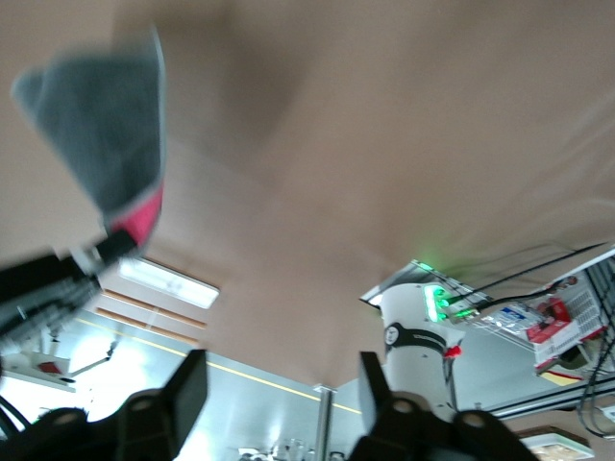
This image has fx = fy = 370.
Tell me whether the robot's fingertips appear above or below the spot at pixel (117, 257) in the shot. below
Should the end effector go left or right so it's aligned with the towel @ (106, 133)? left
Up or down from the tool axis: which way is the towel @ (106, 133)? up
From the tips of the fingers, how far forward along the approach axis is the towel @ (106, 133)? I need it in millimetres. 240
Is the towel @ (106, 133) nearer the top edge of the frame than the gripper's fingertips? yes
